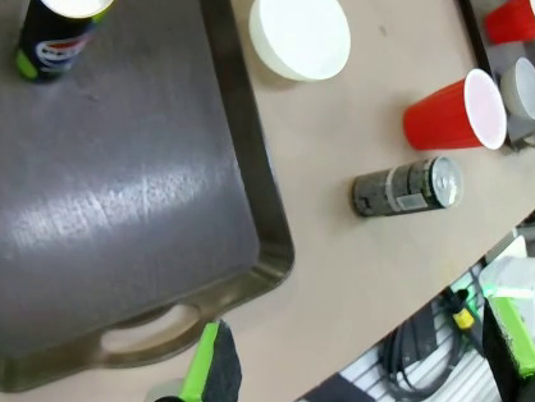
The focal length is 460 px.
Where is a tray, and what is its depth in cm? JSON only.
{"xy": [101, 199], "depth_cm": 31.6}
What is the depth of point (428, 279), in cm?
57.4
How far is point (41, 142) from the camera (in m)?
0.290
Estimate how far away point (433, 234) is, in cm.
59.9
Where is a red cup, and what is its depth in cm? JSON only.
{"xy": [462, 115], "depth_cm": 51.9}
